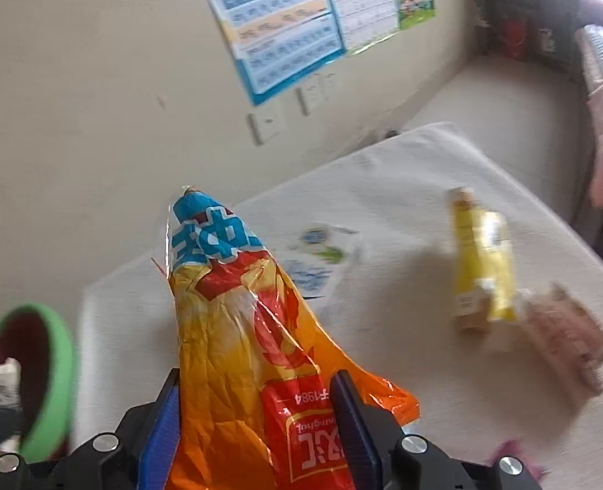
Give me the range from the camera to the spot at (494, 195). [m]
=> Depth: 0.339 meters.
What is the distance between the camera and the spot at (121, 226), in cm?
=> Approximately 60.5 centimeters.
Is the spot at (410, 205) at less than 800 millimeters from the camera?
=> yes
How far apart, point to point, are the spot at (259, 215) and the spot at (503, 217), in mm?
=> Close to 272 millimeters.
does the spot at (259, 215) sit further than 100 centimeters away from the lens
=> no
